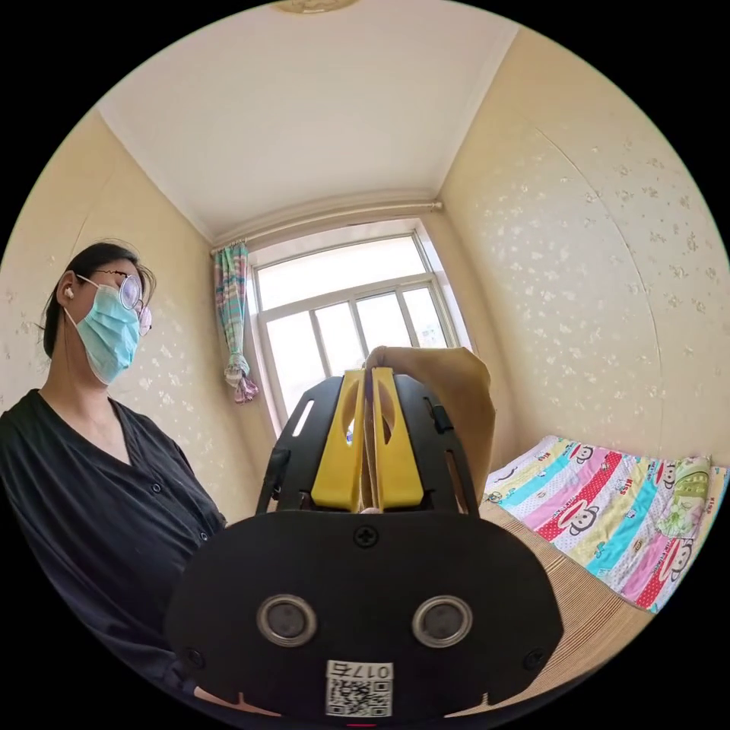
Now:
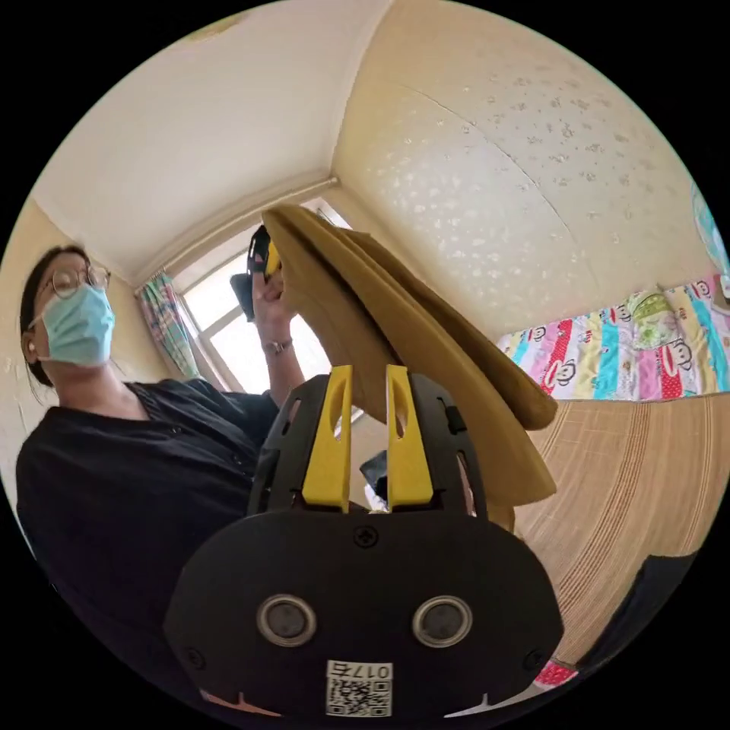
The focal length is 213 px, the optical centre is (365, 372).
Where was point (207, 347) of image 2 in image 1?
[261, 330]
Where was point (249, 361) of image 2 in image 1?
[298, 360]
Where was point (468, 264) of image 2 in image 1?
[545, 347]
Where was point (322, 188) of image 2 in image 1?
[424, 209]
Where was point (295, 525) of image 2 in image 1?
on the gripper
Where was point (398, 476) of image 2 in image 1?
moved
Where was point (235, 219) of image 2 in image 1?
[325, 213]
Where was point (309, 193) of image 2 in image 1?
[407, 210]
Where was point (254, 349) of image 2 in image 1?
[306, 350]
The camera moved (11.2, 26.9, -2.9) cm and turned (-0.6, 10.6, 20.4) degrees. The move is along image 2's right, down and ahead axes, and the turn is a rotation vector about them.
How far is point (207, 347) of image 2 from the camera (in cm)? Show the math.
In image 1: (261, 330)
Lens distortion: too large to triangulate
Depth ≈ 179.1 cm
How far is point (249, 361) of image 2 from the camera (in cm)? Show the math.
In image 1: (298, 360)
Lens distortion: too large to triangulate
Depth ≈ 187.0 cm
